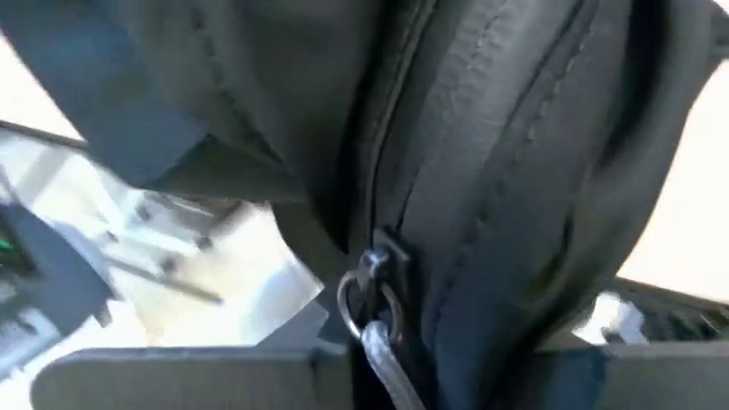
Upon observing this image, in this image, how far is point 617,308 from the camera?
259 mm

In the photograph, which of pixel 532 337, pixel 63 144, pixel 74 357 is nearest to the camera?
pixel 74 357

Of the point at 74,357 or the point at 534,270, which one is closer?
the point at 74,357

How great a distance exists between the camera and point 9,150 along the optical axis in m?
0.45

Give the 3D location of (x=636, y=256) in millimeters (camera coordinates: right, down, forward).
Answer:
(176, 33, 237)

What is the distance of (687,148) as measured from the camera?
0.20 m

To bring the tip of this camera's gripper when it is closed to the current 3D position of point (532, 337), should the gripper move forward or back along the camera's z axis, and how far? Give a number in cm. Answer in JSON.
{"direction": "back", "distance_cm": 5.2}

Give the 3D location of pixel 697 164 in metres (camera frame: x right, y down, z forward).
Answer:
(0.181, -0.023, 0.199)

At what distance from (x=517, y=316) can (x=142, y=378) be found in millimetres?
55

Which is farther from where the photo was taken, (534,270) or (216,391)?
(534,270)

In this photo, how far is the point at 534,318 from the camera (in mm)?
62

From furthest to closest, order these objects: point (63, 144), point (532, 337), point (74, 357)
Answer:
1. point (63, 144)
2. point (532, 337)
3. point (74, 357)

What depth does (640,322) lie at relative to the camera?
259 mm

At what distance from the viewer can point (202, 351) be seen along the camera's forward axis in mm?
35

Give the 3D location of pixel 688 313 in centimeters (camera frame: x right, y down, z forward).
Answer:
(21.5, 7.1, 24.3)

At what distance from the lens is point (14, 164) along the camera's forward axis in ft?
1.53

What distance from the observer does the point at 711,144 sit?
0.630ft

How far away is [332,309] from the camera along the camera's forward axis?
70mm

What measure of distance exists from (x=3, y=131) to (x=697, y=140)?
65.3cm

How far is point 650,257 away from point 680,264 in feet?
0.05

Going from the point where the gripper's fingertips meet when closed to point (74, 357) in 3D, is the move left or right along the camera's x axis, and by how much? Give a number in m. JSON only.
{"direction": "left", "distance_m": 0.038}

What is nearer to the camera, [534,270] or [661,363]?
[661,363]

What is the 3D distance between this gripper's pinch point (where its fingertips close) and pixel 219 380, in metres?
0.08

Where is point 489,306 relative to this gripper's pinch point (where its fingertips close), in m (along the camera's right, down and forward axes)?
(0.011, -0.001, -0.045)

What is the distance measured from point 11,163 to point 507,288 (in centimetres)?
62.9

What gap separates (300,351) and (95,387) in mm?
20
